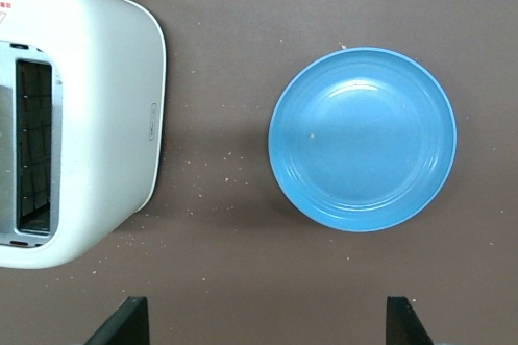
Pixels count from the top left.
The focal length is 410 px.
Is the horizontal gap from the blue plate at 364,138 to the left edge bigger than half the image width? yes
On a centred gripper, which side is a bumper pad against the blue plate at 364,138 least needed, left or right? left
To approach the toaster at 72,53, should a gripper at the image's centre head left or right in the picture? left
